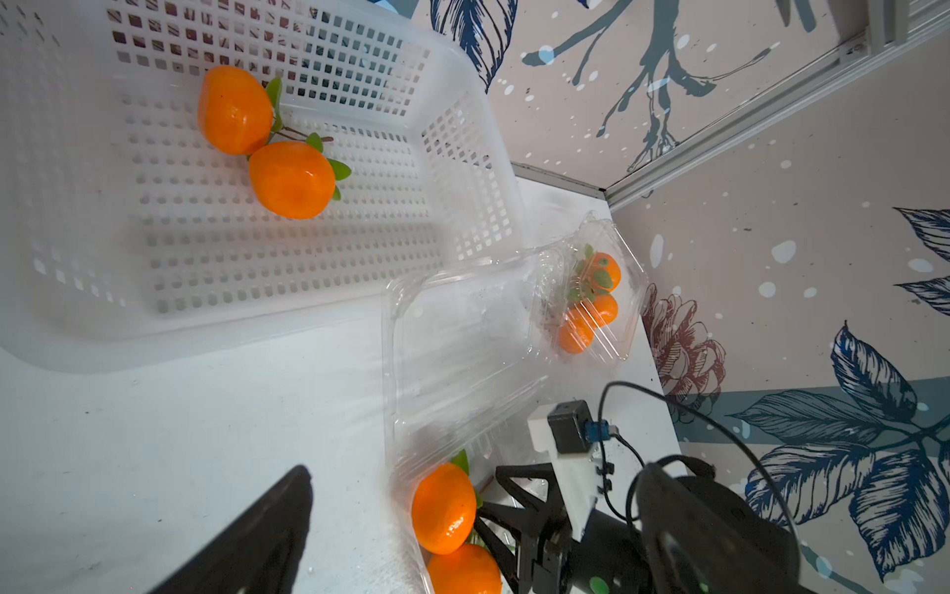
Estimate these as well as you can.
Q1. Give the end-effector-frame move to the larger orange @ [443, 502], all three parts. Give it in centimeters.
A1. 2 to the left / 18 down / 11 forward

